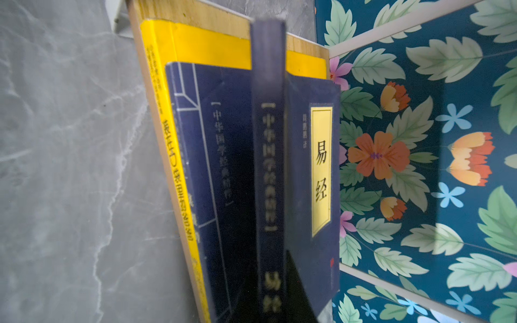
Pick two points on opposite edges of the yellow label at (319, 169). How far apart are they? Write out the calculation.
Actual size: about 9.1 cm
Edges: (319, 230), (321, 107)
Size in pixels = sqrt((321 - 319)^2 + (230 - 107)^2) = 123 px
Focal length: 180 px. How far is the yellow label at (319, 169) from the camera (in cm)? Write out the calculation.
Depth = focal length * actual size / size in pixels = 180 * 9.1 / 123 = 13.3 cm
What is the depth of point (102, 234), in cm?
10.3
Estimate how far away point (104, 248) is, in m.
0.104
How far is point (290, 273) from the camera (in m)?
0.071
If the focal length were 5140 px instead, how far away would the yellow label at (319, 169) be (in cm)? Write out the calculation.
Depth = focal length * actual size / size in pixels = 5140 * 9.1 / 123 = 380.3 cm
